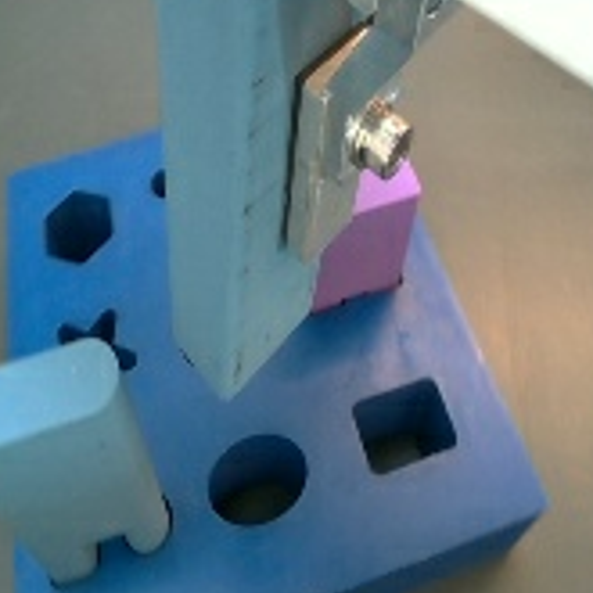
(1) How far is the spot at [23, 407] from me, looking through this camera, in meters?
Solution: 0.155 meters
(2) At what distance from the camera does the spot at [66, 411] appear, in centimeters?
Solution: 15.6 centimeters
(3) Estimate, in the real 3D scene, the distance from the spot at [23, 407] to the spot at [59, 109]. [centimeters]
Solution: 32.6 centimeters
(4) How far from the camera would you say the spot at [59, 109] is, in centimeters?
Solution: 43.0 centimeters
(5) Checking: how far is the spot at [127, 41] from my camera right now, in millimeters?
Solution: 468 millimeters
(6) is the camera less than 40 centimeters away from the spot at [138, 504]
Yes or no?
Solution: Yes
